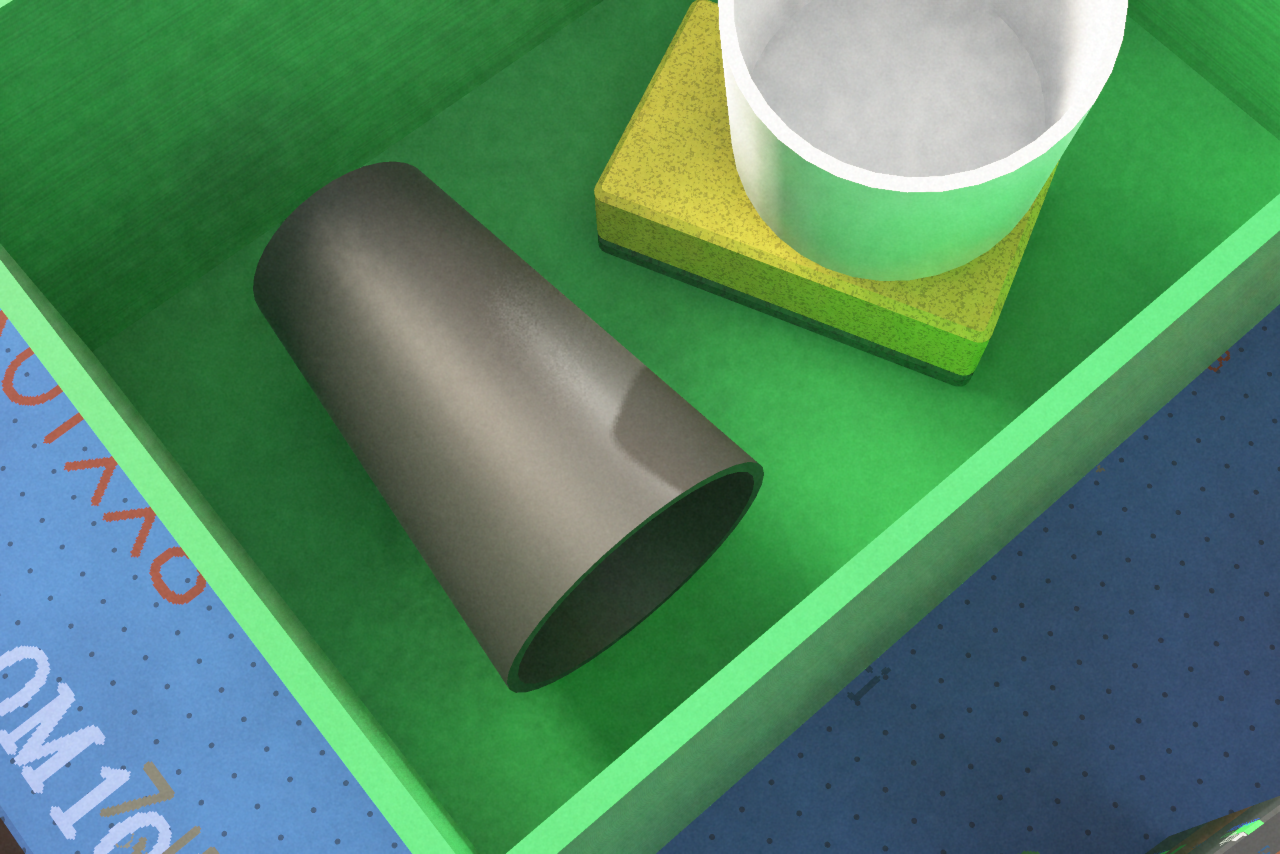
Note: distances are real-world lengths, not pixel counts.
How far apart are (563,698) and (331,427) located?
0.094 m

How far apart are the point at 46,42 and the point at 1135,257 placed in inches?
10.84

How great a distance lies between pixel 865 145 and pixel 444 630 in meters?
0.158

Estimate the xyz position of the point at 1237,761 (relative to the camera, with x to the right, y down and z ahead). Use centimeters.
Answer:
(14.2, 7.9, 34.1)

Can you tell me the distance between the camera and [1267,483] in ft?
1.205

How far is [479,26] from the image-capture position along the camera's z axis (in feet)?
1.288

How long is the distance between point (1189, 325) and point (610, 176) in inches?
6.02

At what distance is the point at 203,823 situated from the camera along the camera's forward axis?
33.8 centimetres

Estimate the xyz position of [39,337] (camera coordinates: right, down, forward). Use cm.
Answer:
(-10.6, -1.6, 25.4)

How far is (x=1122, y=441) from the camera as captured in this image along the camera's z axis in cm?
37.0

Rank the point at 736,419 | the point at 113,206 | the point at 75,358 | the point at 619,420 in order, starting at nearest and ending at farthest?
1. the point at 75,358
2. the point at 619,420
3. the point at 113,206
4. the point at 736,419

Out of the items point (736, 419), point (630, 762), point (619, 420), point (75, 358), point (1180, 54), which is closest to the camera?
point (630, 762)

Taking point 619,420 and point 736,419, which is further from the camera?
point 736,419

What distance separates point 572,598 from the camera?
34.9cm

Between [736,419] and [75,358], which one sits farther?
[736,419]

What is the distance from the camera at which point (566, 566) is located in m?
0.285

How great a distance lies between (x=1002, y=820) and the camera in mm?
336

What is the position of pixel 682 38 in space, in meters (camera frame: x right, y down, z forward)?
(0.011, -0.104, 0.384)

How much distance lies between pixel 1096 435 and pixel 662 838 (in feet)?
0.425

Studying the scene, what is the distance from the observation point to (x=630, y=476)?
290 mm

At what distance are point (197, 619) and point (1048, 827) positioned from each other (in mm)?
212

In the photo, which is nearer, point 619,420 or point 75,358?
point 75,358

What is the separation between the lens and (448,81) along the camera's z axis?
40.2 cm
